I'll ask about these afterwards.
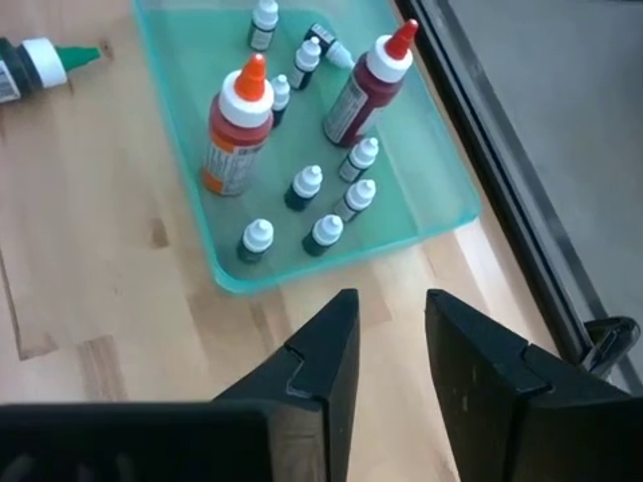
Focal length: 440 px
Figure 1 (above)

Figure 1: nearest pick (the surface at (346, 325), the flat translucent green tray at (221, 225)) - the surface at (346, 325)
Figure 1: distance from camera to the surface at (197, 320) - 11.0 in
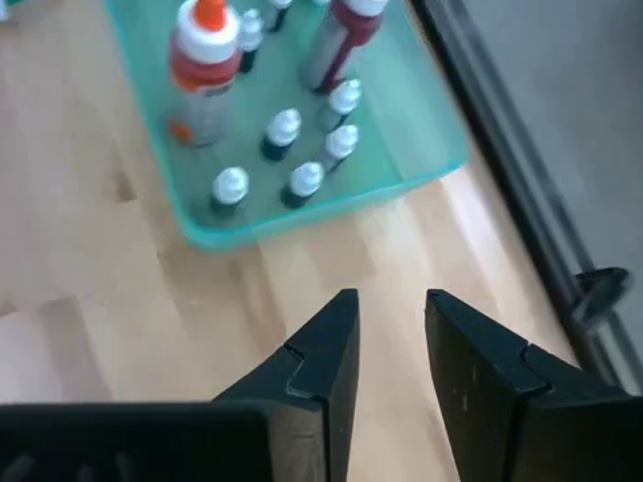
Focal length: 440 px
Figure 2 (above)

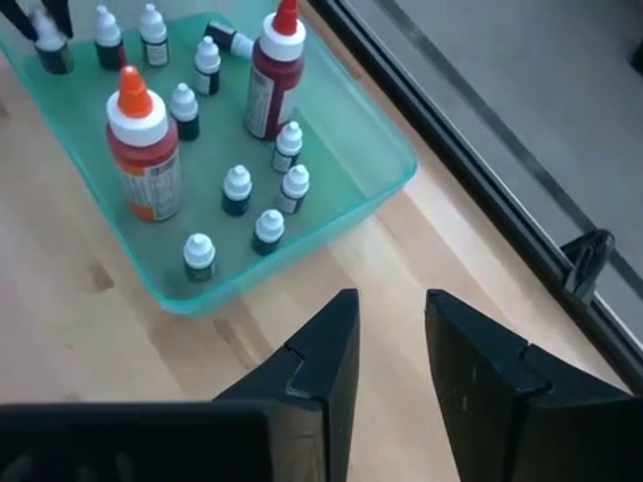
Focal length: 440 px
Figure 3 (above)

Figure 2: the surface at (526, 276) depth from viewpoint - 13.8 in
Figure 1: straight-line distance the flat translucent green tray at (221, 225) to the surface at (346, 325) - 9.2 in
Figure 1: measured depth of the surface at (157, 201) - 11.7 in
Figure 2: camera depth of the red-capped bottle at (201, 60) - 8.5 in
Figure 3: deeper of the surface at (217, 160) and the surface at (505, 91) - the surface at (505, 91)
